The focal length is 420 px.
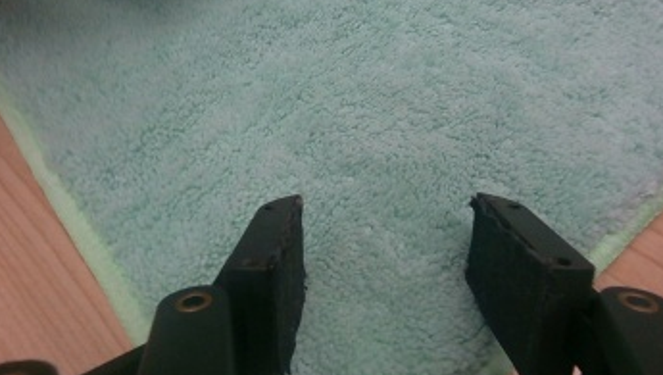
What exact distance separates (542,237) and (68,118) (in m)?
0.165

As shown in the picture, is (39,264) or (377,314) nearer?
(377,314)

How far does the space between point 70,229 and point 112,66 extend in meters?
0.073

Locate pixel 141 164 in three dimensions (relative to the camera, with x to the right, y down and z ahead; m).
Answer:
(-0.059, -0.007, 0.133)

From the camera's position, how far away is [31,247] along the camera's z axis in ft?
0.431

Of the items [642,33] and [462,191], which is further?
[642,33]

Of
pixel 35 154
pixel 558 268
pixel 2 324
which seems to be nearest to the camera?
pixel 558 268

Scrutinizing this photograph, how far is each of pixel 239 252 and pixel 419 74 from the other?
9.4 centimetres

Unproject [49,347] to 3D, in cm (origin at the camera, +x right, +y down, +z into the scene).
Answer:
(-7.6, 4.3, 11.3)

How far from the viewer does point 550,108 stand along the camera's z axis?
0.121m

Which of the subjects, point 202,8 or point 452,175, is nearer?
point 452,175

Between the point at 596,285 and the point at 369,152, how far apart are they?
0.068 meters

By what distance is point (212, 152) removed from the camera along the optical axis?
5.16 inches

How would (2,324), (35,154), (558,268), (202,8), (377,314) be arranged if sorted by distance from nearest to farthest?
1. (558,268)
2. (377,314)
3. (2,324)
4. (35,154)
5. (202,8)

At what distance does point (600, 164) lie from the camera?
105 millimetres

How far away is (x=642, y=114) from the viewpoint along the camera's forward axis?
115mm

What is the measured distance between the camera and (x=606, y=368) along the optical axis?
0.191 feet

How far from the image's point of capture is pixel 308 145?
0.126m

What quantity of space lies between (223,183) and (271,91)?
4.1 centimetres

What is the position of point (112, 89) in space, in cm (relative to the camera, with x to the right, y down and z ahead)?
(-8.3, -3.7, 16.4)

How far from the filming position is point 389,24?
159 mm

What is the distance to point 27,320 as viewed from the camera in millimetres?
118

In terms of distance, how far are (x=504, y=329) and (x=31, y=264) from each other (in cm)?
13.3
